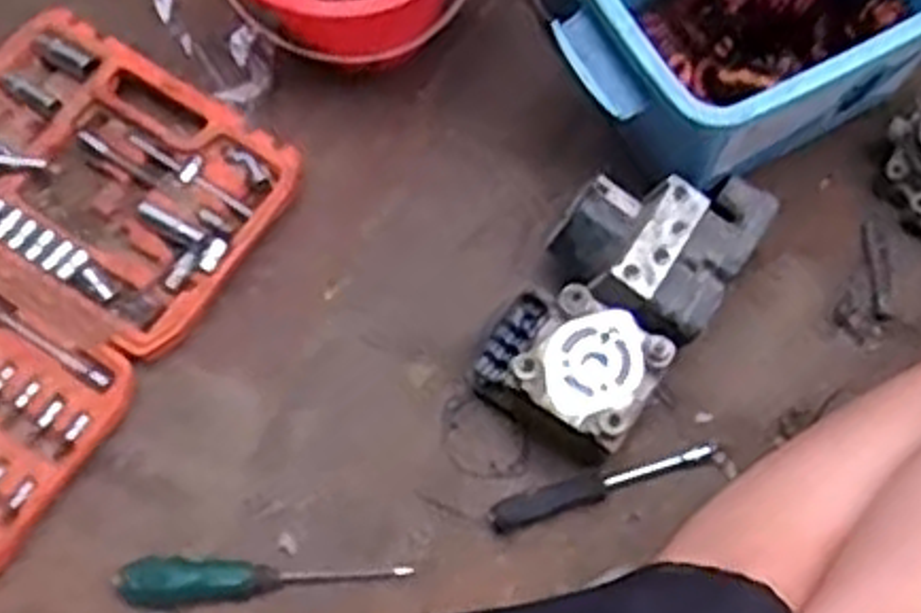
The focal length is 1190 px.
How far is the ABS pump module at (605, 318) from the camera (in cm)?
81.5
